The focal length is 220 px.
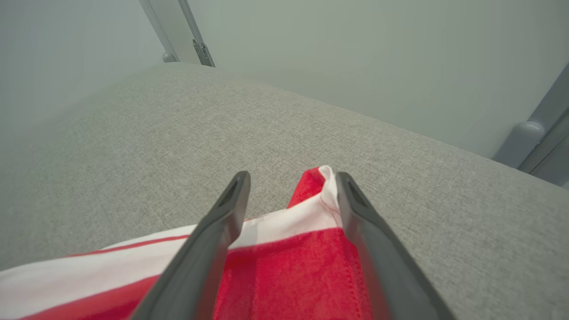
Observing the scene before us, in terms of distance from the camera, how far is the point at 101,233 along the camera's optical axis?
0.524ft

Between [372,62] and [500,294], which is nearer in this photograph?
[500,294]

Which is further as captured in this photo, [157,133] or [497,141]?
[497,141]

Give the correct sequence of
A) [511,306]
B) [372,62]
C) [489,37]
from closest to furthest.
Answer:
[511,306] < [489,37] < [372,62]

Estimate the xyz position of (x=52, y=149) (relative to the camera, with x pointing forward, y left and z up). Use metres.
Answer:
(0.262, 0.289, 0.011)

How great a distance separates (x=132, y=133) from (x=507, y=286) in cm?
33.4

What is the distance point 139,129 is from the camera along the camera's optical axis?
0.250 meters

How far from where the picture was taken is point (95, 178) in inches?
7.97

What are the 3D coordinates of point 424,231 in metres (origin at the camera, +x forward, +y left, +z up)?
(0.129, -0.085, -0.044)

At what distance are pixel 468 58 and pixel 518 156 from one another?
17.4 centimetres

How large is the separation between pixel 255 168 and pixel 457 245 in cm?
14.2

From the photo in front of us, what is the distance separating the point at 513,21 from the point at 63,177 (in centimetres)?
54.1

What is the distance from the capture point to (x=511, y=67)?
0.907 ft

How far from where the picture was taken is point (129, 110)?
29.0 cm

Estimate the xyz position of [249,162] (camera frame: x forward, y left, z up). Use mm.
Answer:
(188, 29, -4)

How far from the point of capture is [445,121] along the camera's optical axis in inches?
14.69

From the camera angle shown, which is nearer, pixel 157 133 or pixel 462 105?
pixel 157 133

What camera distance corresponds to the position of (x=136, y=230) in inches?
6.19

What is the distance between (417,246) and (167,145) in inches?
8.87

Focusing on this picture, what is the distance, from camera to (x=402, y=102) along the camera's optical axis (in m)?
0.405

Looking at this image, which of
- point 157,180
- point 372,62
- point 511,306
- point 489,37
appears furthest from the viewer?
point 372,62

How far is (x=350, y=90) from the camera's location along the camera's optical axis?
46.3 centimetres

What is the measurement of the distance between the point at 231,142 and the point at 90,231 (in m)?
0.130
